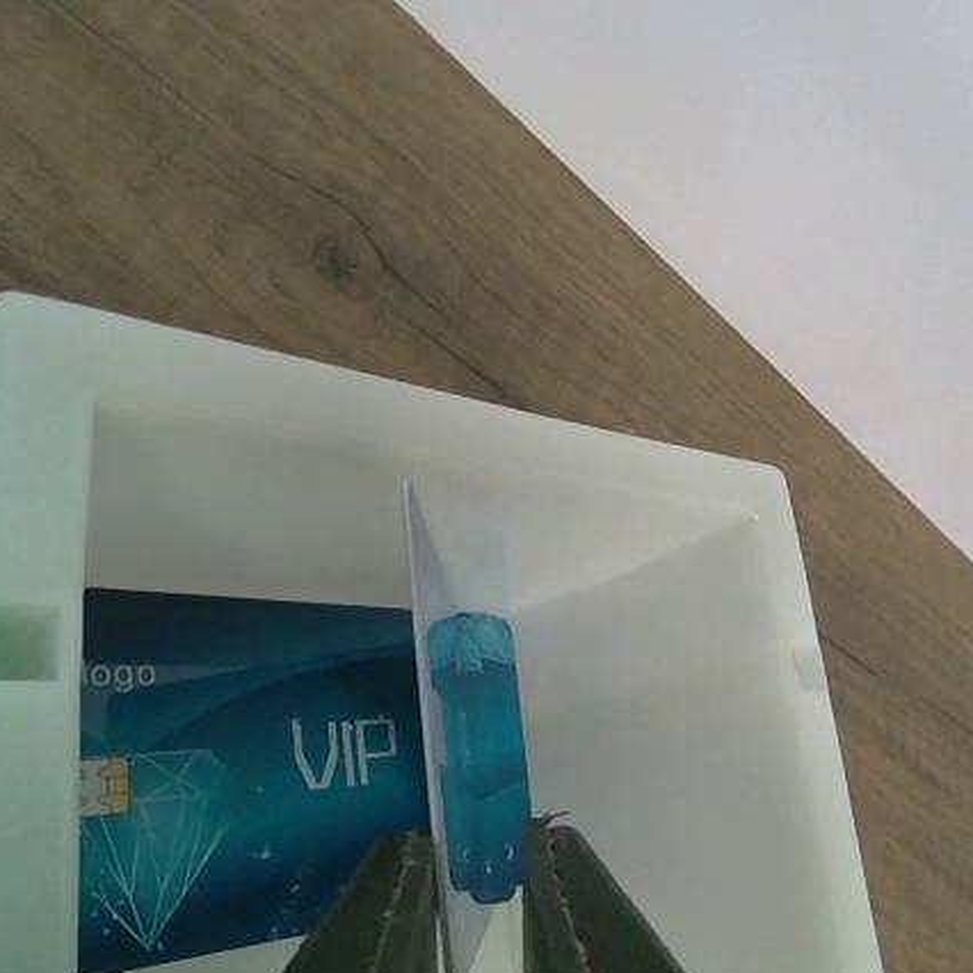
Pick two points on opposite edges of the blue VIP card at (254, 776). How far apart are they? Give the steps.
True span ~ 5.7 cm
Edge pixels: (254, 601), (254, 942)
Span in the image = 942 - 601 = 341 px
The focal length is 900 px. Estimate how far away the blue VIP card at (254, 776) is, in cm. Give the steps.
Distance = focal length * true span / span in the image = 900 * 5.7 / 341 = 15.0 cm
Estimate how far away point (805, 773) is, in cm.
13.7
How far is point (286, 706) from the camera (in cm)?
15.8
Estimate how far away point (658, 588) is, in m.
0.16
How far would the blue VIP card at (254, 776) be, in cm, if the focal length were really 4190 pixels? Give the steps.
Distance = focal length * true span / span in the image = 4190 * 5.7 / 341 = 70.0 cm
